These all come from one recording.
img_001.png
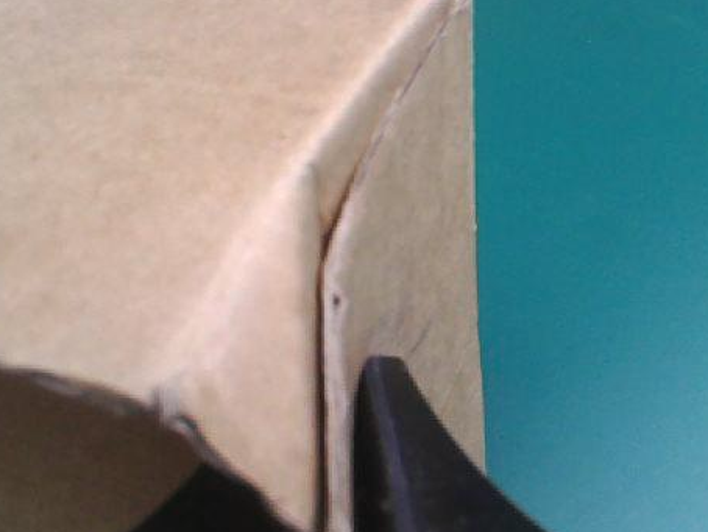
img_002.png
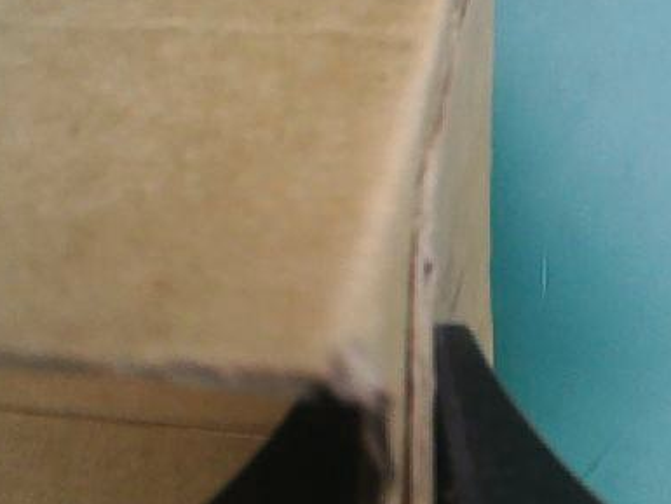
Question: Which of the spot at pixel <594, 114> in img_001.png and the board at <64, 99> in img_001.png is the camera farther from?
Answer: the spot at pixel <594, 114> in img_001.png

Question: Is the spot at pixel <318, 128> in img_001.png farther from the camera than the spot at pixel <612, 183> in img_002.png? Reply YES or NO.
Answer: NO

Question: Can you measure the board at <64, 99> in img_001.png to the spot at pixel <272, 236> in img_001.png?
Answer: 4.9 cm

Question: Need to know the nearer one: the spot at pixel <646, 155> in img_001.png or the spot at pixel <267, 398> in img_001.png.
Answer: the spot at pixel <267, 398> in img_001.png

